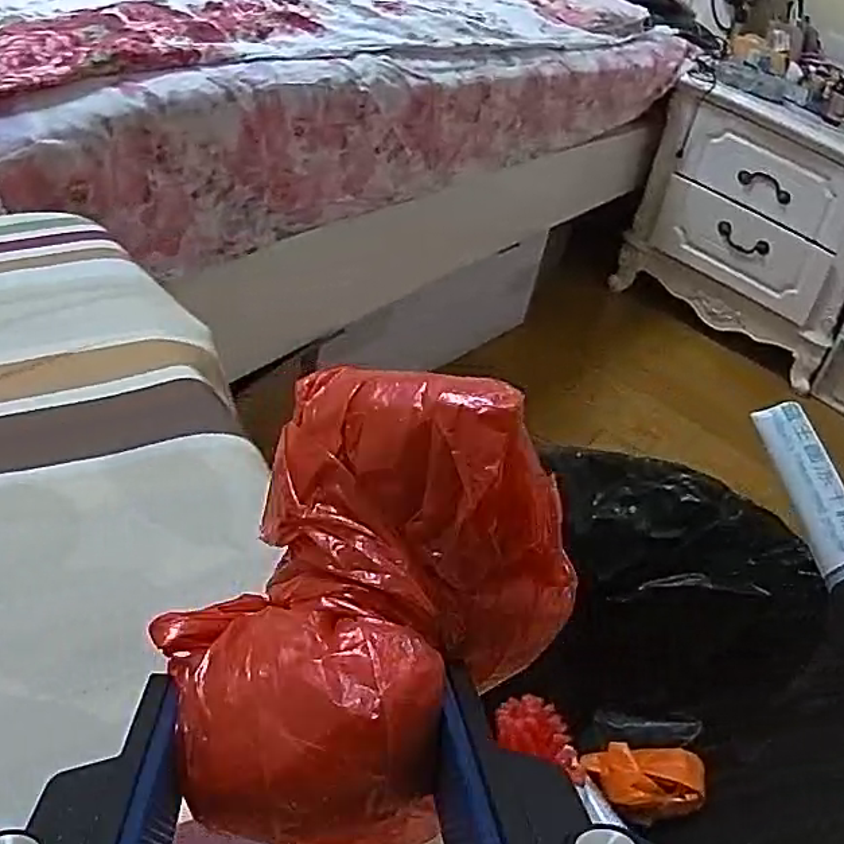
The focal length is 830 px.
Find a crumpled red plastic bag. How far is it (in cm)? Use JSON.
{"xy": [388, 584], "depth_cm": 11.3}
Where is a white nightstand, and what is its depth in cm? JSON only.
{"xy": [763, 209], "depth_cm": 147.2}
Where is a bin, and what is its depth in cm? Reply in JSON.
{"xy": [712, 559], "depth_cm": 39.1}
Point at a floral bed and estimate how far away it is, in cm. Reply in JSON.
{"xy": [158, 45], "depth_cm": 66.8}
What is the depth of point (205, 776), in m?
0.105
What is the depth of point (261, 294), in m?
0.900
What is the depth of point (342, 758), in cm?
10.1
